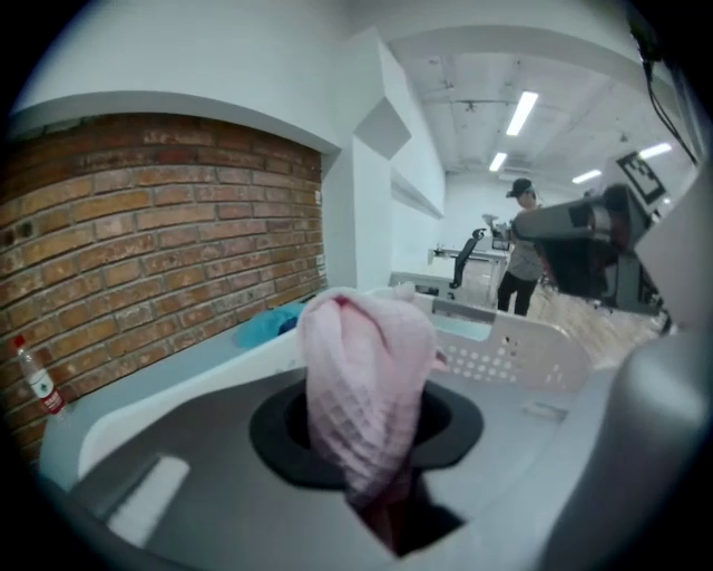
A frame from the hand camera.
Can you tell if the surface at (x=305, y=164) is closer to the camera than the surface at (x=470, y=290)?
Answer: yes
Can you tell if the surface at (x=291, y=214) is closer to the camera than the surface at (x=222, y=346)?
Answer: no
Can you tell if the surface at (x=279, y=206) is closer to the camera than the surface at (x=465, y=200)?
Answer: yes
Can you tell if the surface at (x=462, y=177) is more than 7000mm away from the camera?
Answer: no
